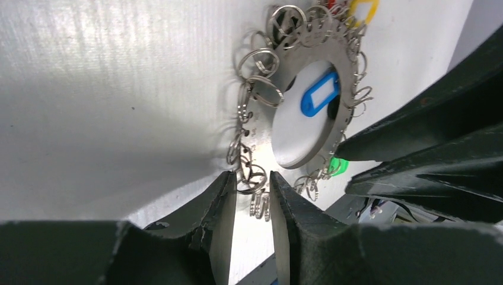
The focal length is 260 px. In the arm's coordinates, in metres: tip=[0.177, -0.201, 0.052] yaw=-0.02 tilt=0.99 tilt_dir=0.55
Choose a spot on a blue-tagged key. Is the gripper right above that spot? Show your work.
Blue-tagged key: pixel (320, 94)
Spot straight below the gripper: (221, 162)
Error right in the image ~ 0.094 m
Error up in the image ~ 0.029 m
Image right, in the arm's axes = (cos(yaw), sin(yaw)) = (cos(-0.02), sin(-0.02)) = (1.000, -0.020)
Image up, in the arm's axes = (-sin(yaw), cos(yaw)) = (0.020, 1.000)
Move = error right * image right + error up * image up = 0.094 * (1.000, -0.020) + 0.029 * (0.020, 1.000) = (0.095, 0.027) m
Goal = tip + move = (0.177, -0.201) + (0.095, 0.027) = (0.272, -0.174) m
Length of the move = sqrt(0.095**2 + 0.027**2) = 0.099 m
Lined up (within 0.02 m)? 0.099 >= 0.02, so no
